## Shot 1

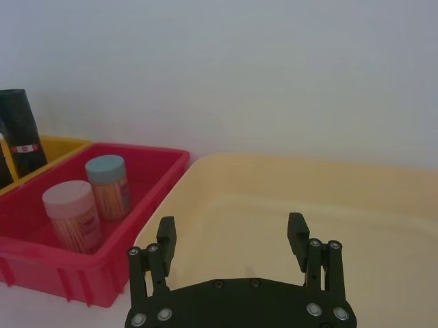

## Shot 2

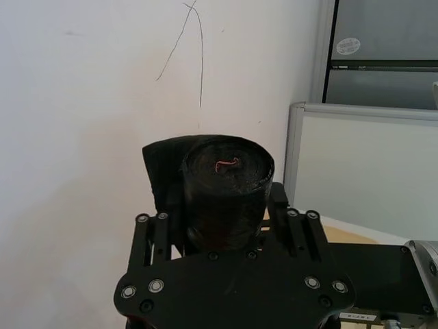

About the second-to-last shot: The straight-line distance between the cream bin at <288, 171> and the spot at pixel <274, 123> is seven centimetres.
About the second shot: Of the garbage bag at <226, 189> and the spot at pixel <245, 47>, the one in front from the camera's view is the garbage bag at <226, 189>.
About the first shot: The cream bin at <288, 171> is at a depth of thirty-eight centimetres.
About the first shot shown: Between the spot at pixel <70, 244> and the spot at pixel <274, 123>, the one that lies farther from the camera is the spot at pixel <274, 123>.
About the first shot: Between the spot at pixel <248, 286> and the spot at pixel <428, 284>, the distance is twenty-seven centimetres.
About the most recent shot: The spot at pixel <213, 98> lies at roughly thirty-eight centimetres from the camera.
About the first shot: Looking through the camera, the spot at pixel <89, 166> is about thirty-five centimetres away.
